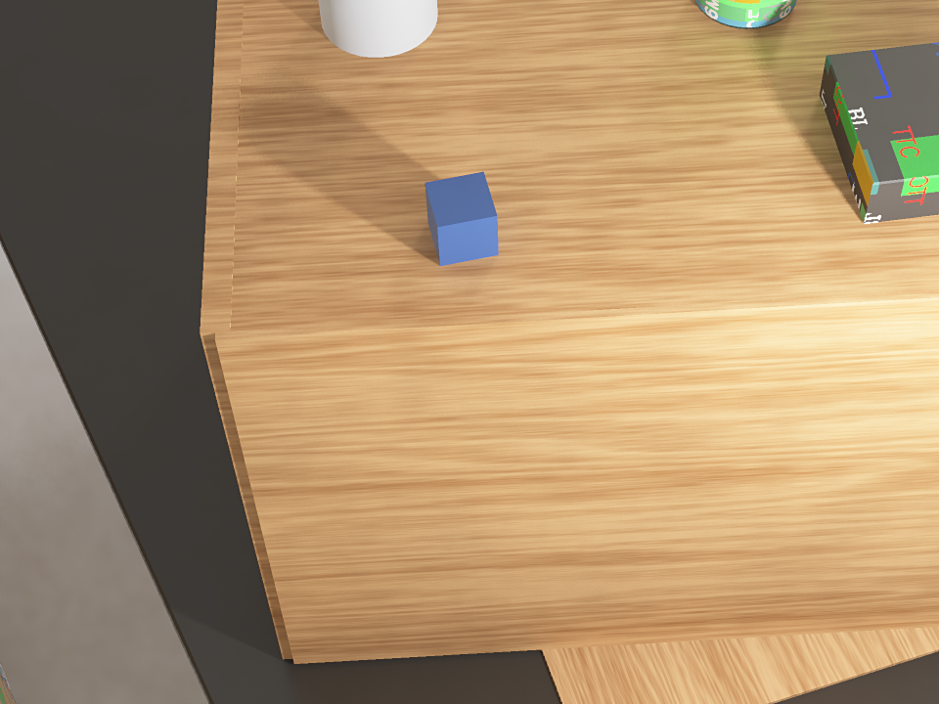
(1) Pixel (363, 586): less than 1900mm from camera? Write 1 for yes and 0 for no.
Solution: 1
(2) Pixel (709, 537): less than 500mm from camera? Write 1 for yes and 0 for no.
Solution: 0
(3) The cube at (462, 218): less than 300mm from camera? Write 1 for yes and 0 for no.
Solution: 0
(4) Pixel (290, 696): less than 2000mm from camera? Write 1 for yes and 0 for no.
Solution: 1
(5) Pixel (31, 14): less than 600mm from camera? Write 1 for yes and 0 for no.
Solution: 0
